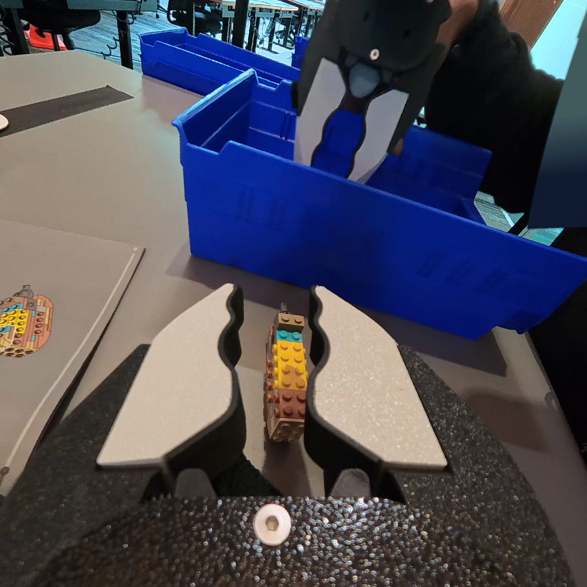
**Need the farther of the point at column 27, row 70 and the point at column 534, row 437 from the camera.**
the point at column 27, row 70

**Need the farther of the point at column 286, row 441 and the point at column 428, row 2 from the camera.**
the point at column 428, row 2

**Need the farther of the point at column 187, row 195 and the point at column 139, row 234 from the camera.**
the point at column 139, row 234

